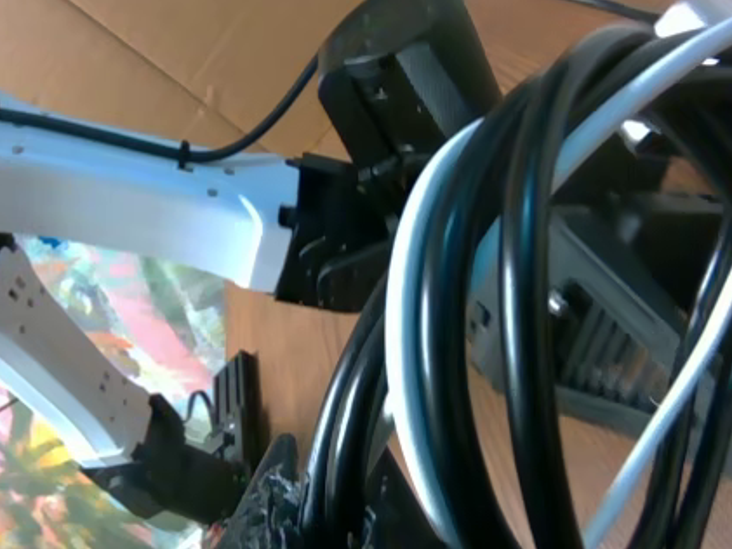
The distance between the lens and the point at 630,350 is 16.9 cm.
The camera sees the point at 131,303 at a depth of 105.6 cm.
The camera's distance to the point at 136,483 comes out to 45.7 cm.
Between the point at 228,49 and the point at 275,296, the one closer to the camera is the point at 275,296.
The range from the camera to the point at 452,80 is 23.2 cm.
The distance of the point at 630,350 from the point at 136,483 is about 42.4 cm.
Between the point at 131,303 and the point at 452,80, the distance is 96.8 cm.
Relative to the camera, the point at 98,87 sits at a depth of 85.6 cm.
